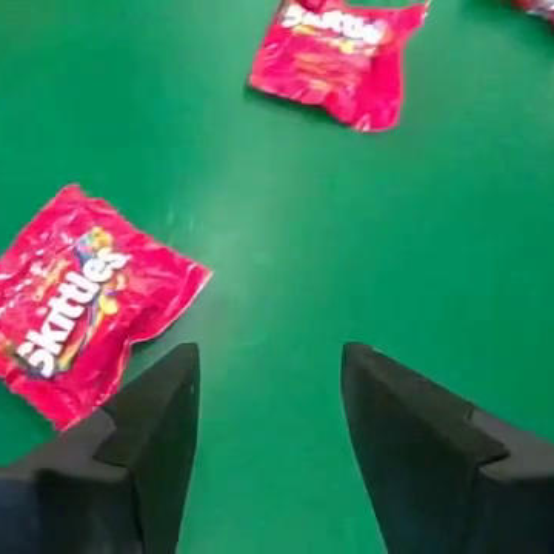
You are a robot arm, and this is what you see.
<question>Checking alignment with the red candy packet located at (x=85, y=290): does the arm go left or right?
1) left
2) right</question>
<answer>1</answer>
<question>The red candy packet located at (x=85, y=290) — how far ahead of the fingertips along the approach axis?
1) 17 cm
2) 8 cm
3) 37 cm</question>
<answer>2</answer>
